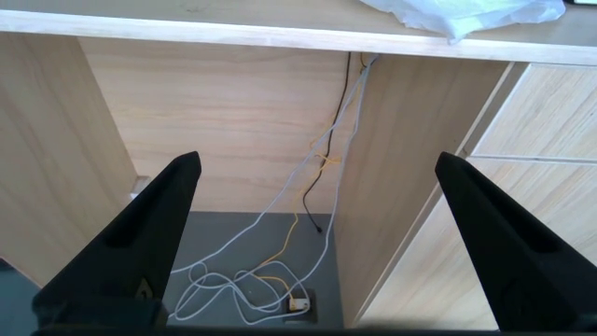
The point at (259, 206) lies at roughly 1224 millimetres from the camera.
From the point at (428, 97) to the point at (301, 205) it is 789 millimetres.
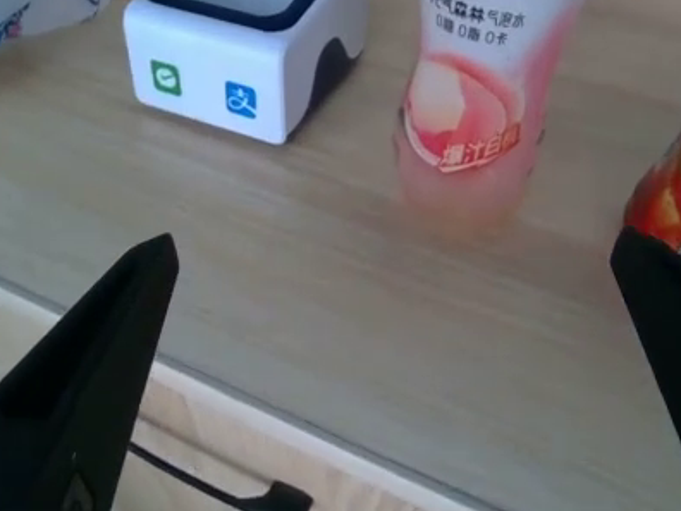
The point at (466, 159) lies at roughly 227 millimetres from the camera.
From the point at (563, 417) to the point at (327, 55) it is 220 millimetres.
